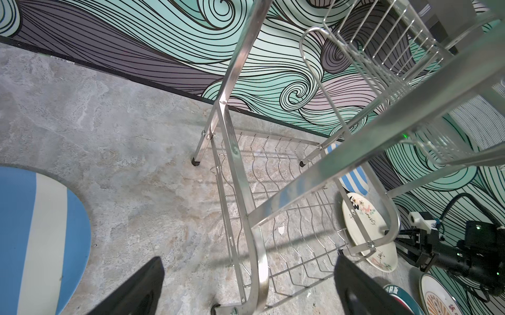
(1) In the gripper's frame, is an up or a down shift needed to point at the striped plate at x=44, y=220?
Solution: The gripper should go down.
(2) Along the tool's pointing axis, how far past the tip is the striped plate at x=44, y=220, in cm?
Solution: Roughly 9.7 centimeters.
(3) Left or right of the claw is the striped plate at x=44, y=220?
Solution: Confirmed: left.
